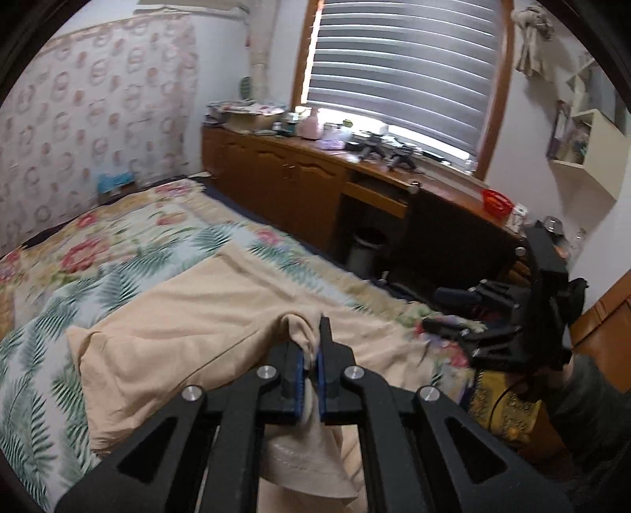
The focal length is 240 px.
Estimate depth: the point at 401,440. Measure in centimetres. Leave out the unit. 4.9
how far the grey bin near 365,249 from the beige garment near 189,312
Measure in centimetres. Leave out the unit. 132.4
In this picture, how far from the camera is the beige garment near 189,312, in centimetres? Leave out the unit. 29.6
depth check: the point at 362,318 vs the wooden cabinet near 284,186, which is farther wooden cabinet near 284,186
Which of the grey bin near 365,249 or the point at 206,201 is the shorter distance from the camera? point at 206,201
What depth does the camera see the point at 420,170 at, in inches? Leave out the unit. 52.8
